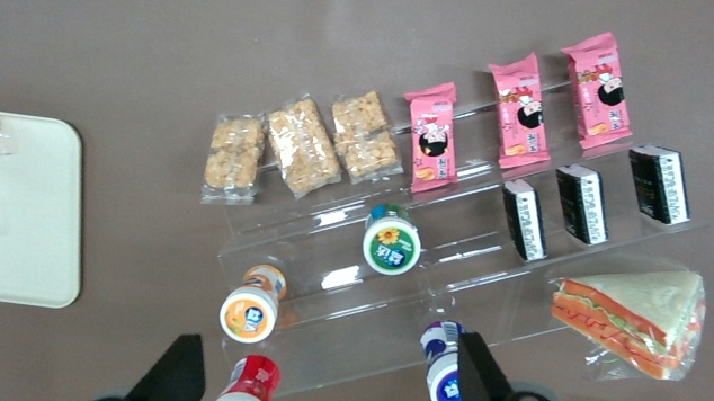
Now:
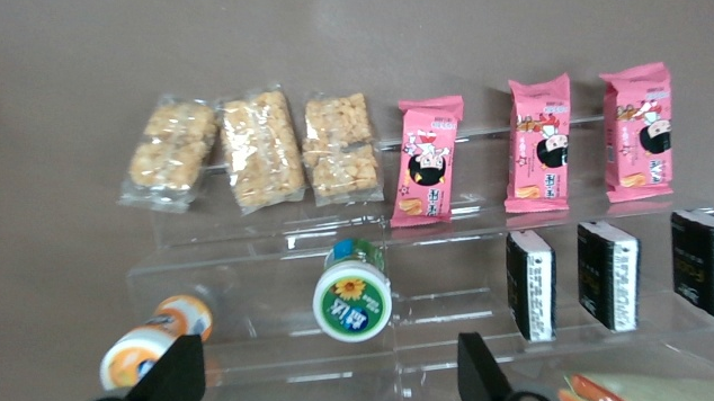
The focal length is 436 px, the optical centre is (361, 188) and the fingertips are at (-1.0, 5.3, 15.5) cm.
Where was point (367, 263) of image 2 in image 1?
[398, 217]
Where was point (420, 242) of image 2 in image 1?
[436, 200]
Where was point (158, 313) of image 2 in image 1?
[247, 278]
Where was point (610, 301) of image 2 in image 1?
[584, 222]
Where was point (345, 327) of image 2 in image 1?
[388, 264]
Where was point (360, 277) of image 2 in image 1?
[394, 227]
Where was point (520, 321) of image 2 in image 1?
[519, 247]
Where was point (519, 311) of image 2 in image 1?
[517, 240]
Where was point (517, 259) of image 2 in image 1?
[510, 201]
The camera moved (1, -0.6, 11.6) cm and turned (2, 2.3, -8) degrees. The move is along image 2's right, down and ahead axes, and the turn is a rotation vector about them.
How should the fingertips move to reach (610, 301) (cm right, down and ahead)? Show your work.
Same point in image 1: (584, 222)
Lens distortion: small
Without the rotation = (584, 222) rotated by (-2, -2.3, 8) degrees = (556, 266)
Disparity in x = 556 - 610 = -54 px
Pixels from centre = 556 - 361 = 195 px
Depth = (focal length * move right - pixels from centre * move ahead) / disparity = (436 * 1 - 195 * 11.6) / (-54) = (436 - 2262) / (-54) = -1826 / (-54) = 33.8 cm
Right of the camera ~ 19.6 cm
Down from the camera ~ 8.8 cm
From the fingertips = (right, down, depth) - fingertips = (19.6, 8.8, 33.8) - (-1.0, 5.3, 15.5) = (20.6, 3.5, 18.3) cm
Between the fingers? no
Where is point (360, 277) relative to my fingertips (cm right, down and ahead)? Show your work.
Same point in image 1: (394, 227)
Lens distortion: small
Without the rotation = (394, 227) rotated by (-2, -2.3, 8) degrees = (370, 245)
Disparity in y = 245 - 277 = -32 px
Pixels from centre = 245 - 188 = 57 px
Depth = (focal length * move down - pixels from centre * move ahead) / disparity = (436 * (-0.6) - 57 * 11.6) / (-32) = (-261.6 - 661.2) / (-32) = -922.8 / (-32) = 28.8 cm
Right of the camera = (x - centre x) * depth / focal length = (360 - 361) * 28.8 / 436 = -0.1 cm
Down from the camera = (y - centre y) * depth / focal length = (277 - 188) * 28.8 / 436 = 5.9 cm
From the fingertips = (right, down, depth) - fingertips = (-0.1, 5.9, 28.8) - (-1.0, 5.3, 15.5) = (0.9, 0.6, 13.3) cm
Between the fingers? no
